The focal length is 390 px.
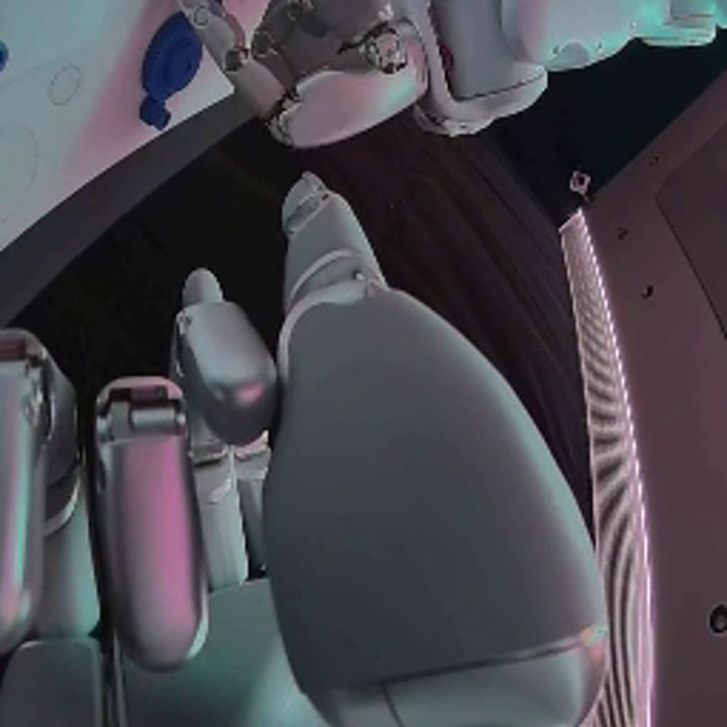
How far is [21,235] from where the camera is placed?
0.201 meters

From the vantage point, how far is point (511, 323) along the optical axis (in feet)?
5.340

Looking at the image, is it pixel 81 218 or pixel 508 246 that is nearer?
pixel 81 218

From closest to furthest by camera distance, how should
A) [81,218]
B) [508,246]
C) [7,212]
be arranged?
1. [7,212]
2. [81,218]
3. [508,246]

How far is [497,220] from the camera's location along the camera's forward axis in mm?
1981

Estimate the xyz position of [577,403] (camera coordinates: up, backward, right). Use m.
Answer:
(-0.175, -1.920, 1.157)

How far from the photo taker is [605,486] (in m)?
1.724

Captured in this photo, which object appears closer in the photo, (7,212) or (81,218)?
(7,212)

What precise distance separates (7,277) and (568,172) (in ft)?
11.962

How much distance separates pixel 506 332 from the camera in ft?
5.111

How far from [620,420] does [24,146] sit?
2.544 meters

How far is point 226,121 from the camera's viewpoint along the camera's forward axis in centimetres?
45.7

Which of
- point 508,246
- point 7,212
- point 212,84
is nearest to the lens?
point 7,212

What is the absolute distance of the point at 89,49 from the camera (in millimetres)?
160

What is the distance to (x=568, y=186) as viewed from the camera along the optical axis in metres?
3.006

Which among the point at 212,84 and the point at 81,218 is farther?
the point at 212,84

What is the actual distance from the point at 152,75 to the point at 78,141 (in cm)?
6.6

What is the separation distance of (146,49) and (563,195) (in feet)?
11.701

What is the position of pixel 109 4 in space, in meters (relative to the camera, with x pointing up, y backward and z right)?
(0.169, -0.151, -0.141)

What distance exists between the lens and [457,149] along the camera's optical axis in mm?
1984

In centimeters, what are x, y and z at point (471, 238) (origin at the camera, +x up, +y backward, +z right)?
(44.0, -164.8, 48.7)

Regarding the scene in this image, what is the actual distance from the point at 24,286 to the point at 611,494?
220.2 cm

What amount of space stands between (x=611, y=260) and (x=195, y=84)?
10.260 feet
